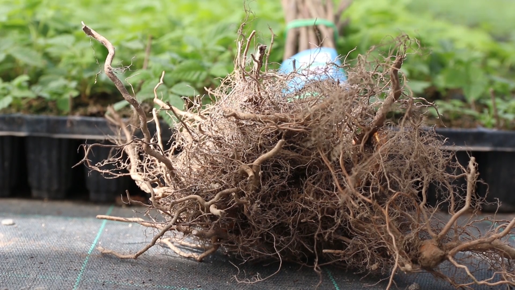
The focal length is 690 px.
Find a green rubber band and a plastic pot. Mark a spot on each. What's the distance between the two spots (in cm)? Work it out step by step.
Green rubber band: pixel (311, 24), depth ≈ 78.3 cm
Plastic pot: pixel (50, 165), depth ≈ 74.8 cm
Difference across the image ≈ 32.6 cm
Depth difference = 78.3 - 74.8 = 3.5 cm
Total distance = √(difference across the image² + depth difference²) = √(32.6² + 3.5²) = 32.8 cm
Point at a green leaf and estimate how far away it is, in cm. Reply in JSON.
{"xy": [27, 56], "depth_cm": 79.8}
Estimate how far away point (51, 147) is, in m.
0.744
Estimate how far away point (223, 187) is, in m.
0.558
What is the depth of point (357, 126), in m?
0.536
